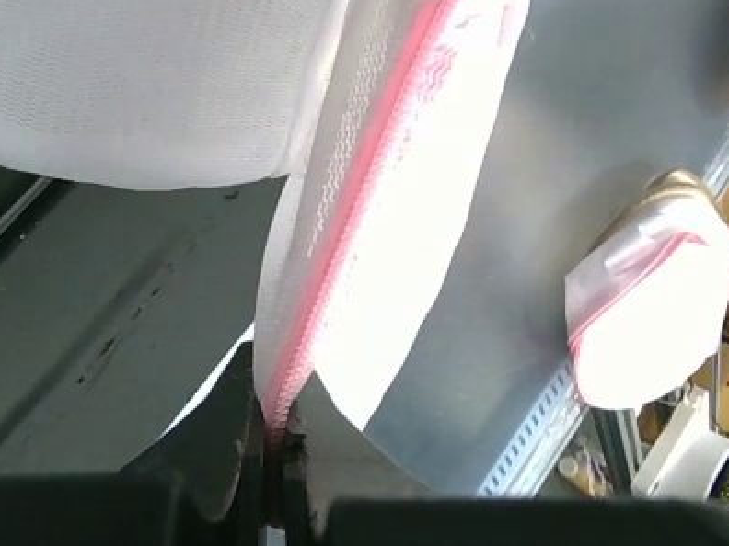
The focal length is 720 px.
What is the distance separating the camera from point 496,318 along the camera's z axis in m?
0.534

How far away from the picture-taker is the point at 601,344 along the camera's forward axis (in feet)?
1.945

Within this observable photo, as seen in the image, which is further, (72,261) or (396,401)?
(396,401)

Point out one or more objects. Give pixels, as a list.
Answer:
- mesh (102, 8)

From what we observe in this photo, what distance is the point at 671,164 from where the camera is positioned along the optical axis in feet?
2.235

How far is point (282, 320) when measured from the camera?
111 millimetres

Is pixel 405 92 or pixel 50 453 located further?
pixel 50 453

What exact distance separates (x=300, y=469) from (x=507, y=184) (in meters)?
0.423

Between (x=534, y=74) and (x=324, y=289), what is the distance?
395 mm

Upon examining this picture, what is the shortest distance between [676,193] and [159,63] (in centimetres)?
53.4

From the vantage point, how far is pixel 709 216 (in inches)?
24.75

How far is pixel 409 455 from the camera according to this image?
1.667ft

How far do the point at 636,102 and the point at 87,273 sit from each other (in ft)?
1.545

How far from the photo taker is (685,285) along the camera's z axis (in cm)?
59.6

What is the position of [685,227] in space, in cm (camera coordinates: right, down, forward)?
(25.2, -3.7, 59.2)

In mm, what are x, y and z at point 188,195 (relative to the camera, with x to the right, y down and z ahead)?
(-74, -32, 295)

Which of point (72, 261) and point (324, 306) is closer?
point (324, 306)

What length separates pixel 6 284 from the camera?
0.249 m
